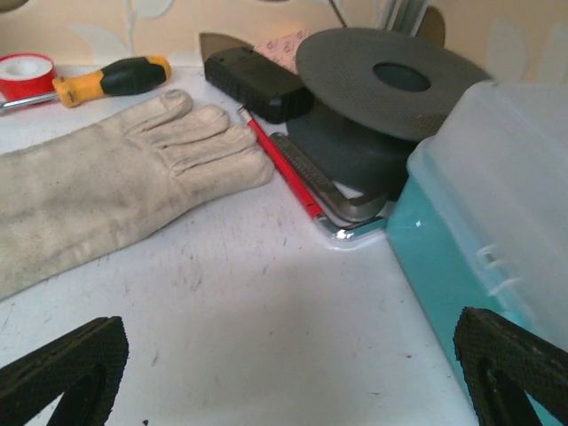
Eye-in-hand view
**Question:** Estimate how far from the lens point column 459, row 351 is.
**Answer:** 9.3 cm

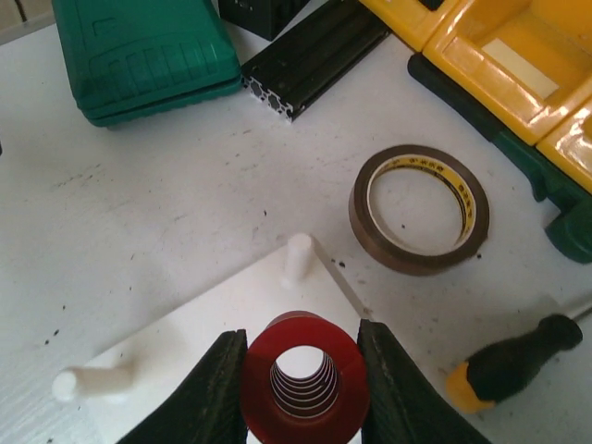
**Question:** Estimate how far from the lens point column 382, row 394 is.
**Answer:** 6.6 cm

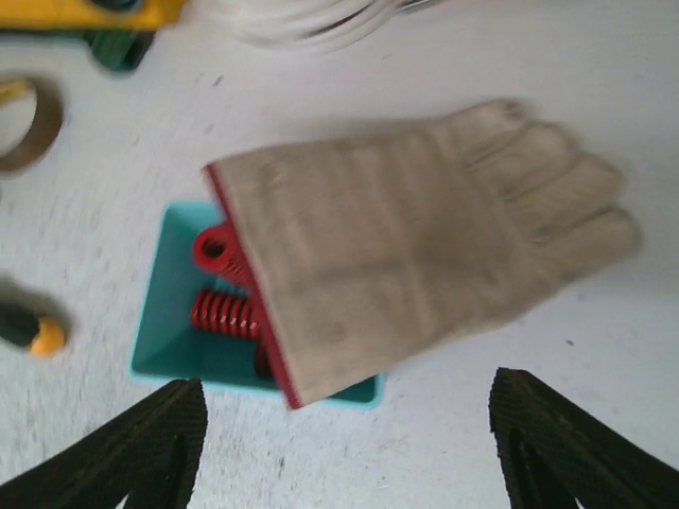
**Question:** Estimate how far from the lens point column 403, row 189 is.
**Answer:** 23.9 cm

